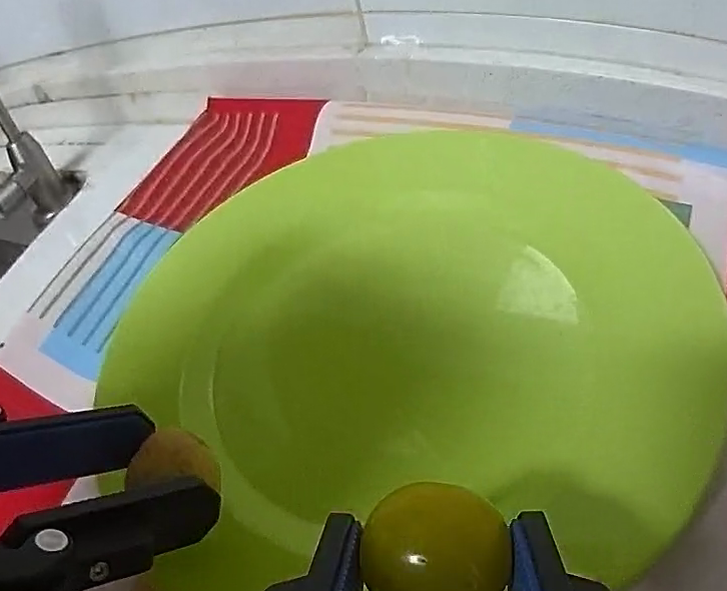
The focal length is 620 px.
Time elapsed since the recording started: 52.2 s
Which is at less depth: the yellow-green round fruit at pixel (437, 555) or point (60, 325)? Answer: yellow-green round fruit at pixel (437, 555)
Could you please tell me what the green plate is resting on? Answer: A colourful patterned mat
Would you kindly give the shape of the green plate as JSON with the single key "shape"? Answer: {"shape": "round"}
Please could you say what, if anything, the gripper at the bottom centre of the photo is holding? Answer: It is holding a shiny, round, yellow-green object that looks like a fruit.
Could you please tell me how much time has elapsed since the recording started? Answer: 52.2 seconds have elapsed since the recording started.
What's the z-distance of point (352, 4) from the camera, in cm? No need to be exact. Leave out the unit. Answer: 29
